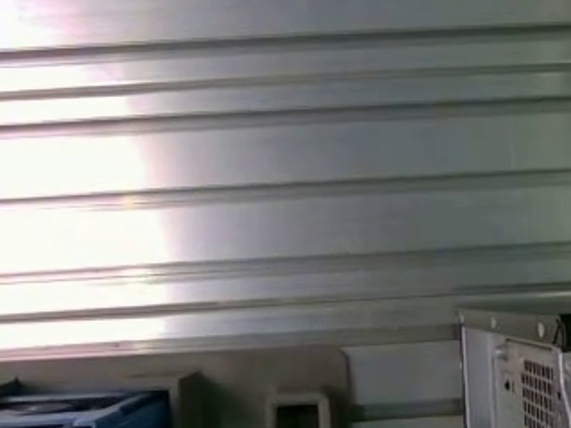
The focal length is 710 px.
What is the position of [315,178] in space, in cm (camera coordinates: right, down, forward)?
(1.7, -1.9, 38.1)

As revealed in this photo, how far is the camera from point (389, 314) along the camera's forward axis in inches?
14.57

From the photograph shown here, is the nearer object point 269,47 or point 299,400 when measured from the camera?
point 299,400

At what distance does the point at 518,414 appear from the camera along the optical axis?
30.5cm

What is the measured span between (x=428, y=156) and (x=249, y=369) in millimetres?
147

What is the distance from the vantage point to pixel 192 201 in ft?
1.260

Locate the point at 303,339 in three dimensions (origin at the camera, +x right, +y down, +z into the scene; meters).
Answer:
(0.010, 0.066, 0.372)

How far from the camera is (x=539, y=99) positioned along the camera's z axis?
379 mm

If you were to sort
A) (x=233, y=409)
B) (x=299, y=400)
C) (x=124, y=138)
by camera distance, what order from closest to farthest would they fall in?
(x=299, y=400)
(x=233, y=409)
(x=124, y=138)

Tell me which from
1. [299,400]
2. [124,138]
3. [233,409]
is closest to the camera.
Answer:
[299,400]

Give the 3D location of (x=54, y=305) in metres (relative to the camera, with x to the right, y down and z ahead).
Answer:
(-0.121, 0.049, 0.383)

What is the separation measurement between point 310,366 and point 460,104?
16.1 cm

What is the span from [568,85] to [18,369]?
0.328 meters

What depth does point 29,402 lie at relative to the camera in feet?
1.125

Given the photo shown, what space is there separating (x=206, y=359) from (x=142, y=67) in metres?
0.159

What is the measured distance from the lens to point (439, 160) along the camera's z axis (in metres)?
0.378

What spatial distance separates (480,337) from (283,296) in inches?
4.13

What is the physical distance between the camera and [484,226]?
1.221ft

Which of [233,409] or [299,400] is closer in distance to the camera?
[299,400]

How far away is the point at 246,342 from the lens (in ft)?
1.226

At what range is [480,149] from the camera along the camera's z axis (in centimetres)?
37.7

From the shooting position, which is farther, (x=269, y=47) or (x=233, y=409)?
(x=269, y=47)

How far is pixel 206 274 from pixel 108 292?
0.053m
